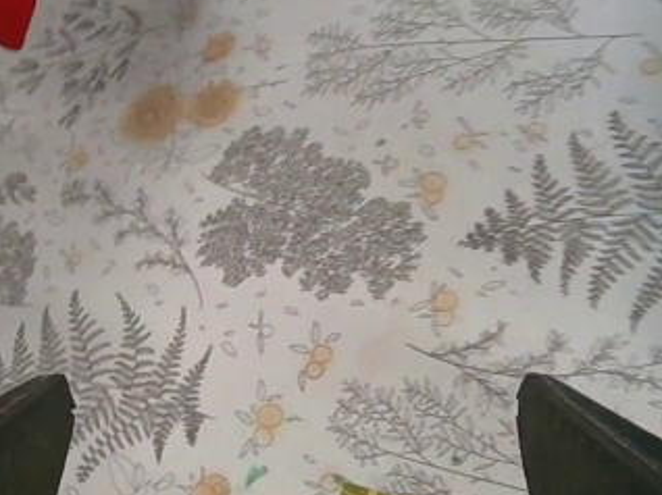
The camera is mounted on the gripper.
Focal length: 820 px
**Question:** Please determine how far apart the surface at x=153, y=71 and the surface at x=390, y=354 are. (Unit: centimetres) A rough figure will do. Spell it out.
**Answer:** Twenty-four centimetres

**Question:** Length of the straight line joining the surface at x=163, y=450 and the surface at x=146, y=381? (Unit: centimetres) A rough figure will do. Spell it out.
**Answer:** Four centimetres

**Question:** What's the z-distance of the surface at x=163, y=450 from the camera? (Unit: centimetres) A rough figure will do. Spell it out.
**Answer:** Thirty-eight centimetres

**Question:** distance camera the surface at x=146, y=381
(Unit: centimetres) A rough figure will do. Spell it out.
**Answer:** Forty centimetres

